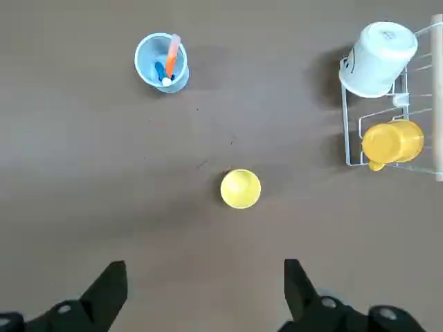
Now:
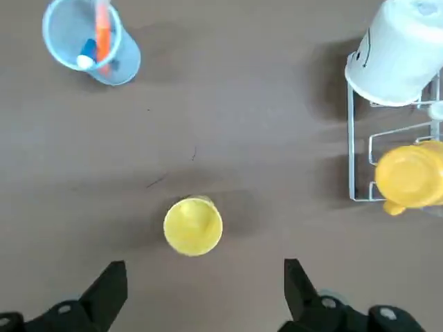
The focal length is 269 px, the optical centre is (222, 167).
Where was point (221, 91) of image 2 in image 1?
[249, 92]
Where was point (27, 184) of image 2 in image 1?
[110, 170]
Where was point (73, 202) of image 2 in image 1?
[145, 181]
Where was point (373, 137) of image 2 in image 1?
[361, 118]
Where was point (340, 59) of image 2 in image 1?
[335, 63]
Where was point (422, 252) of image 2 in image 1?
[400, 199]
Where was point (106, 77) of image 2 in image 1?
[169, 88]
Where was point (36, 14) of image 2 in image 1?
[111, 45]
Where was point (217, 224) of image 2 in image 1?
[257, 186]
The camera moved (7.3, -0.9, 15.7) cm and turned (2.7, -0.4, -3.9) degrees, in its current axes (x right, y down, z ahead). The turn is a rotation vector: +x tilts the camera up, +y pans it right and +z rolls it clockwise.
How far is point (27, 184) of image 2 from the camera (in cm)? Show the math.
Match in image 1: (110, 170)
Lens distortion: small
Without the rotation = (110, 170) rotated by (-2.7, 0.4, 3.9) degrees = (112, 175)
Disparity in x = 112 - 27 = 85 px
Pixels from centre = 112 - 222 = -110 px
Depth = (focal length * move right - pixels from centre * move ahead) / disparity = (269 * 7.3 - (-110) * 15.7) / 85 = (1963.7 - (-1727)) / 85 = 3690.7 / 85 = 43.4 cm
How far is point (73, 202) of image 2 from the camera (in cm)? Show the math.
Match in image 1: (145, 181)
Lens distortion: small
Without the rotation = (145, 181) rotated by (-2.7, 0.4, 3.9) degrees = (146, 188)
Disparity in x = 146 - 73 = 73 px
Pixels from centre = 146 - 222 = -76 px
Depth = (focal length * move right - pixels from centre * move ahead) / disparity = (269 * 7.3 - (-76) * 15.7) / 73 = (1963.7 - (-1193.2)) / 73 = 3156.9 / 73 = 43.2 cm
